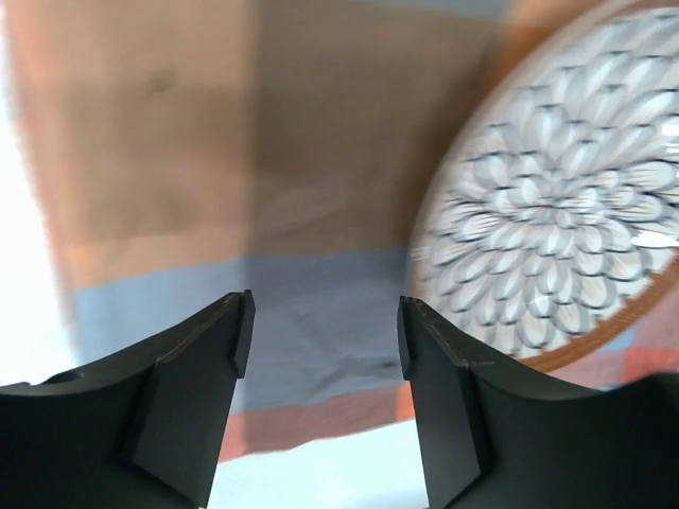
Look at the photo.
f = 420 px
So how far away from us is point (123, 215) in this picture? I need it in mm.

Approx. 154 millimeters.

Give an estimate of the distance between point (633, 52) and point (563, 199). I need it in mm.

Approx. 72 millimeters.

How far apart are point (273, 456) and point (123, 215) in real space, point to point? I need it in mm.

Approx. 198 millimeters.

Let me know whether point (251, 186) is farther from the camera than 300 millimeters.

No.

